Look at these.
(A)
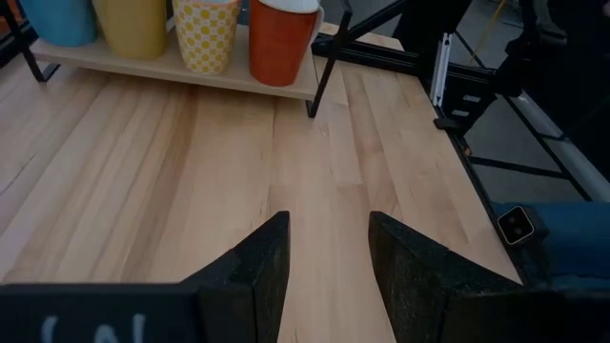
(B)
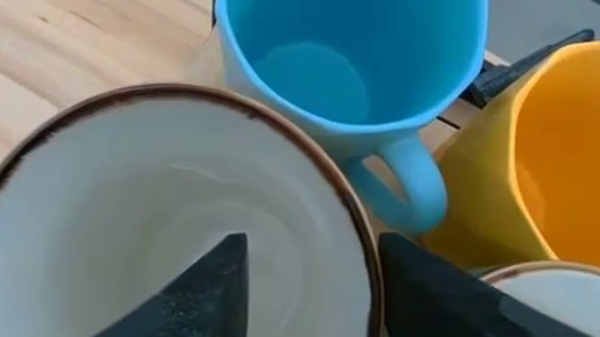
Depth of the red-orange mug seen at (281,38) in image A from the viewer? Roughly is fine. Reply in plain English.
Close to 41cm.
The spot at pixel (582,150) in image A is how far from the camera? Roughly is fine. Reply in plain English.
That's 226cm.
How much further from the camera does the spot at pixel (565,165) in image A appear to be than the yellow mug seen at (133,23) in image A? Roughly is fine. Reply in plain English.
184cm behind.
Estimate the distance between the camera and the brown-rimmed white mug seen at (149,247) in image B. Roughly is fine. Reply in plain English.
12cm or so.
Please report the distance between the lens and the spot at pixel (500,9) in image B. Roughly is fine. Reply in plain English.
139cm, roughly.
